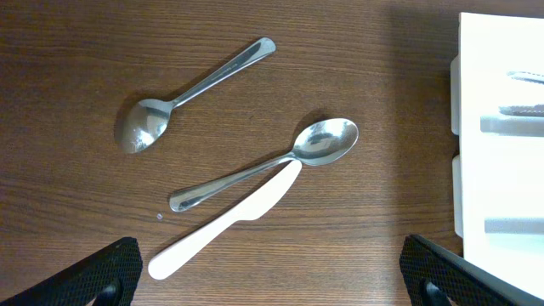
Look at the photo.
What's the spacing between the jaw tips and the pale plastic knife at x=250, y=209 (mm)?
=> 177 mm
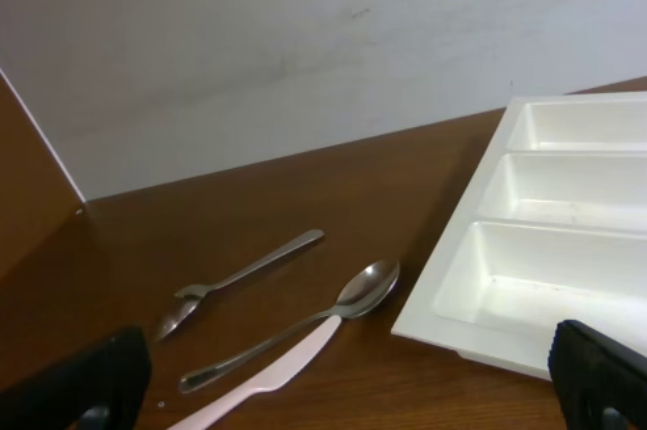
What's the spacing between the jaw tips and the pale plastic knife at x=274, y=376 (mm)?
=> 235 mm
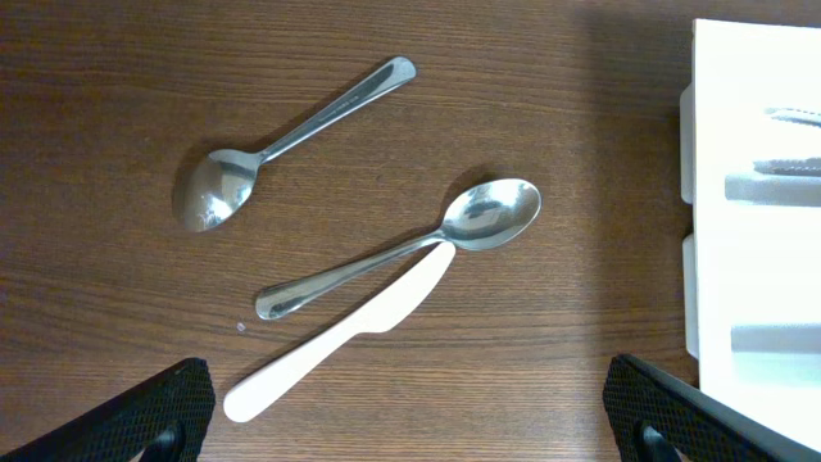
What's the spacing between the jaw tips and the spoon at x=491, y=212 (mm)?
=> 197 mm
